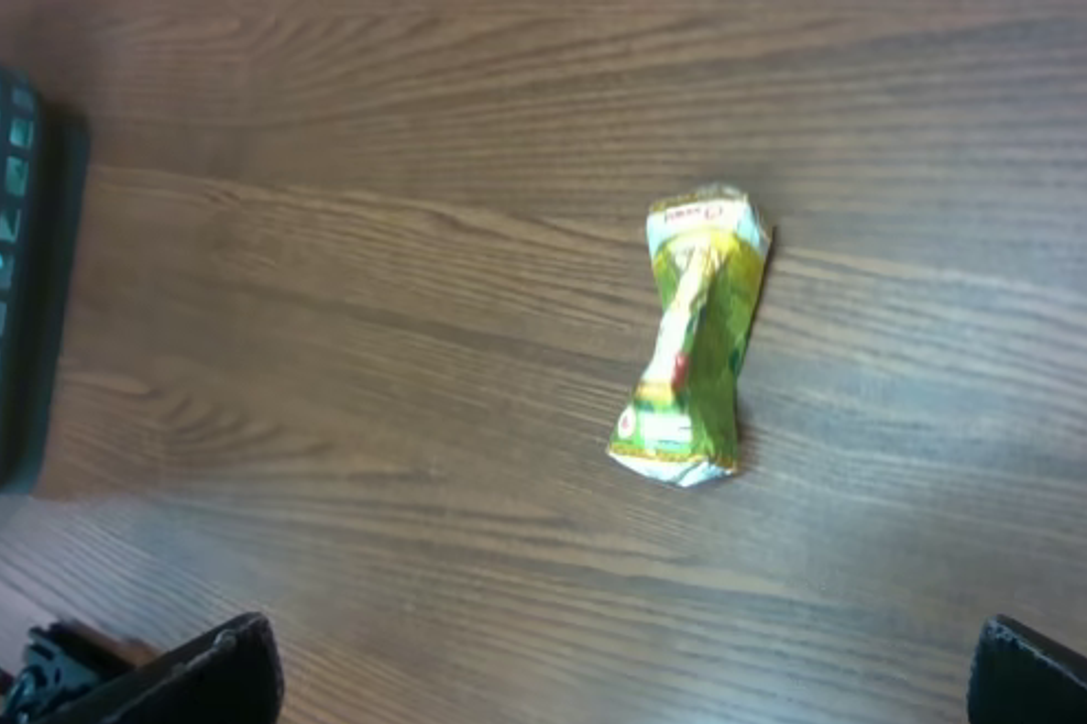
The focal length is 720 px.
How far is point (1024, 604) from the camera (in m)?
0.307
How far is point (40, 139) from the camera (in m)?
0.554
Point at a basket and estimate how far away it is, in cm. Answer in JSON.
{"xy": [7, 144], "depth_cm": 53.1}
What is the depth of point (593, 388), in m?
0.395
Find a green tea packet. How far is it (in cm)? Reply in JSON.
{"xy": [674, 441], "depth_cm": 30.9}
